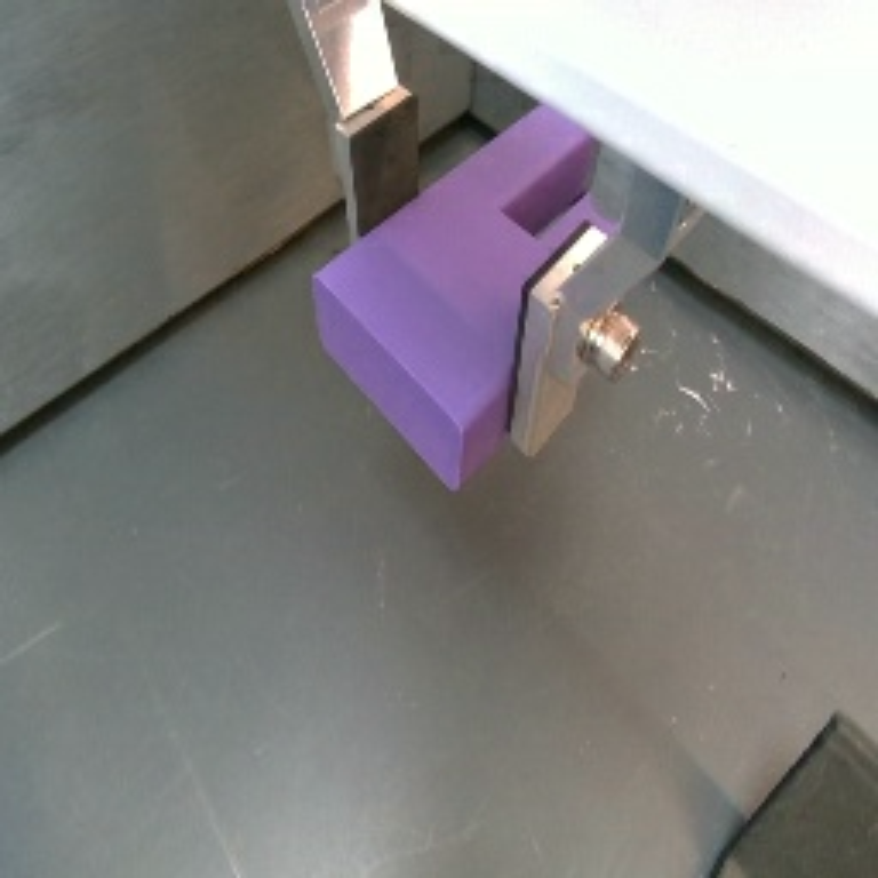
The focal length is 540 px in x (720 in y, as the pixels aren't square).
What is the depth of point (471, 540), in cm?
19.4
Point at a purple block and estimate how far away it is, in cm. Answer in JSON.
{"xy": [423, 313], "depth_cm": 12.9}
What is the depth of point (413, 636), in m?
0.178
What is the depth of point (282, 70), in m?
0.254
